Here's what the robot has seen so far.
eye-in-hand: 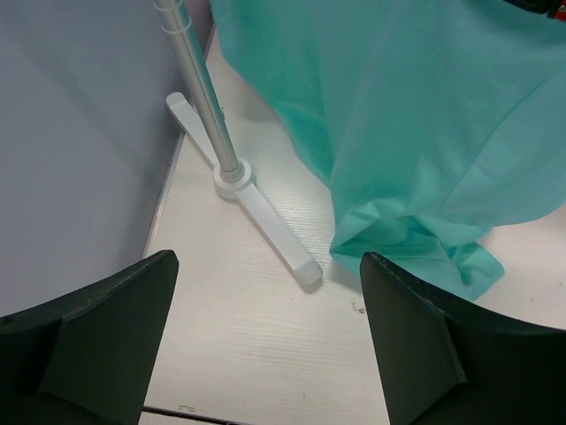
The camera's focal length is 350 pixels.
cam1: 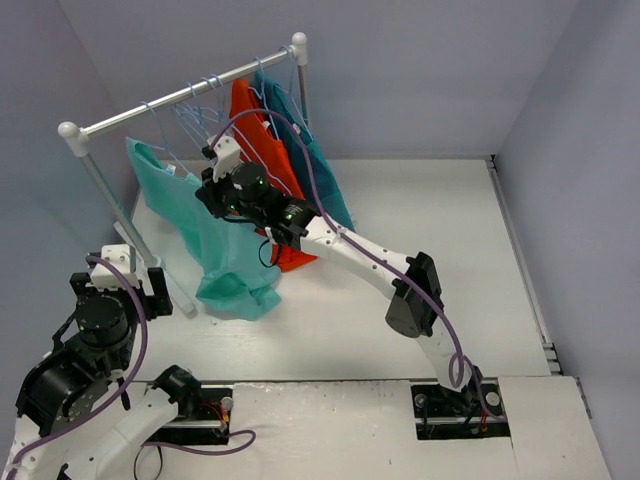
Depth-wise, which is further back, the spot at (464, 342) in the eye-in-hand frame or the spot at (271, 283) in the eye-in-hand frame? The spot at (271, 283) in the eye-in-hand frame.
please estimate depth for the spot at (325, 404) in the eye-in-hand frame Around 15.0in.
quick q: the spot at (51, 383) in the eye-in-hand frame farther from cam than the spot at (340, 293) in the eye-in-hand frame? No.
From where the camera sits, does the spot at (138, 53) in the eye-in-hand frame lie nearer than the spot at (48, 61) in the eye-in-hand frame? No.
